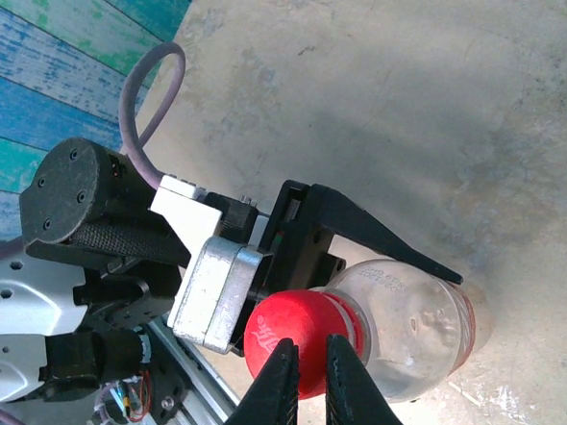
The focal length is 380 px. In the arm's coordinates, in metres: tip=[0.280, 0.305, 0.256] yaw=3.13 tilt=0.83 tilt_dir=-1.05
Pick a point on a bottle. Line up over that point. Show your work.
Bottle: at (410, 324)
Going straight down, the gripper lands at: (316, 356)
Error right in the image: about 0.004 m
Error up in the image: about 0.005 m
Image right, in the arm's axes = (cos(yaw), sin(yaw)) = (cos(3.13), sin(3.13)) = (-1.000, 0.012)
Image up, in the arm's axes = (-sin(yaw), cos(yaw)) = (-0.012, -1.000)
Move = error right * image right + error up * image up = 0.004 * (-1.000, 0.012) + 0.005 * (-0.012, -1.000) = (-0.004, -0.005) m
Target = tip + move = (0.280, 0.305) + (-0.004, -0.005) = (0.276, 0.300) m
Length of the move = sqrt((-0.004)^2 + (-0.005)^2) = 0.006 m
Lined up to begin with (within 0.02 m)? 0.006 < 0.02, so yes
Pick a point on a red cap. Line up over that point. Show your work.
Red cap: at (304, 316)
Going straight down, the gripper lands at: (316, 356)
Error right in the image: about -0.003 m
Error up in the image: about 0.010 m
Image right, in the arm's axes = (cos(yaw), sin(yaw)) = (cos(3.13), sin(3.13)) = (-1.000, 0.012)
Image up, in the arm's axes = (-sin(yaw), cos(yaw)) = (-0.012, -1.000)
Move = error right * image right + error up * image up = -0.003 * (-1.000, 0.012) + 0.010 * (-0.012, -1.000) = (0.003, -0.010) m
Target = tip + move = (0.280, 0.305) + (0.003, -0.010) = (0.283, 0.295) m
Length of the move = sqrt(0.003^2 + (-0.010)^2) = 0.010 m
Lined up to begin with (within 0.02 m)? 0.010 < 0.02, so yes
